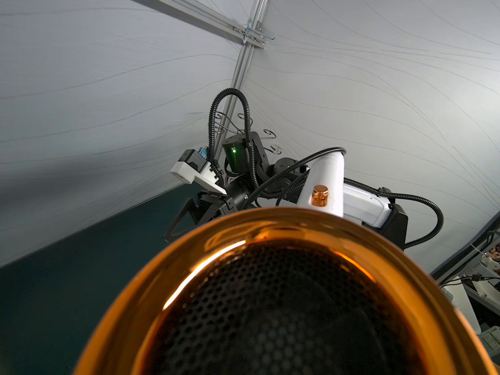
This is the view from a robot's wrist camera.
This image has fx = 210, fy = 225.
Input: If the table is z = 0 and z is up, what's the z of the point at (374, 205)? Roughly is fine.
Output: Relative to the table, the height of the point at (374, 205) is 405 millimeters.
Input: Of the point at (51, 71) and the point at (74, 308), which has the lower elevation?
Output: Of the point at (51, 71) and the point at (74, 308), the point at (74, 308) is lower.
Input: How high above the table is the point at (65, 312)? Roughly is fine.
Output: The point at (65, 312) is 0 millimeters above the table.
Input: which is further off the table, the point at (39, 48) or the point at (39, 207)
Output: The one that's higher is the point at (39, 48).
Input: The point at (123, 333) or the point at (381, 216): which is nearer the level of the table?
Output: The one that's lower is the point at (381, 216).
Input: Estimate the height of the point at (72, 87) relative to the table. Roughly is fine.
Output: Relative to the table, the height of the point at (72, 87) is 355 millimeters.
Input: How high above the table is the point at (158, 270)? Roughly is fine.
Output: Relative to the table, the height of the point at (158, 270) is 495 millimeters.
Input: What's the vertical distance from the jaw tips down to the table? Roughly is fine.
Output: The fingertips are 475 millimeters off the table.
